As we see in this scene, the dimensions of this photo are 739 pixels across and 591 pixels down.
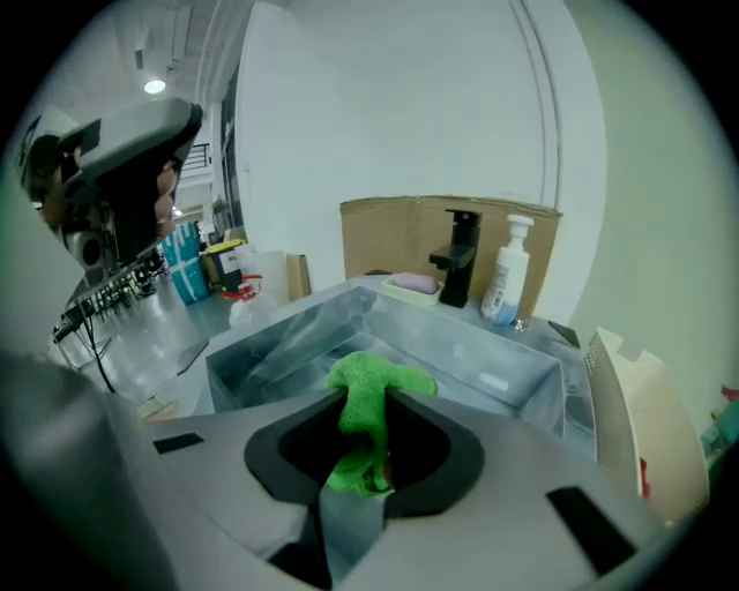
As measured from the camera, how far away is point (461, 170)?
311 millimetres

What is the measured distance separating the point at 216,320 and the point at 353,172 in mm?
1635

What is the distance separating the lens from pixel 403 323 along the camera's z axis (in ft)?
1.192

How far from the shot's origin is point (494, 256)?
12.07 inches

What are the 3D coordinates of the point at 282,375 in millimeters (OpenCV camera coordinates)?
(-180, 156, 317)

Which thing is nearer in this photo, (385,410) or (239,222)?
(385,410)

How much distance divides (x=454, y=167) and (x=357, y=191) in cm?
31.4

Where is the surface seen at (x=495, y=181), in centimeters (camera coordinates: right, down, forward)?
(26.3, -24.7, 27.5)

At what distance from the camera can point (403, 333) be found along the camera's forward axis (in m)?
0.374

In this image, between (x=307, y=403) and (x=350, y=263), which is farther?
(x=350, y=263)

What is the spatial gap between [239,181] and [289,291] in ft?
4.770

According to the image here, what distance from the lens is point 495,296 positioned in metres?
0.234

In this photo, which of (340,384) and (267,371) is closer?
(340,384)

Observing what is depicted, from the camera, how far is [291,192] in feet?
2.550

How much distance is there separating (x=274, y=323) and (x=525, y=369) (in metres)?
0.428

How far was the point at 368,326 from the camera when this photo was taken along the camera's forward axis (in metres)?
0.449

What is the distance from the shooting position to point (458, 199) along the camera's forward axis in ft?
1.047

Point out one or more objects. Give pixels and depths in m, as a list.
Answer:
- green towel [367, 388]: 0.097 m
- black tap [458, 267]: 0.192 m
- white soap bottle [508, 267]: 0.209 m
- soap dish [412, 284]: 0.348 m
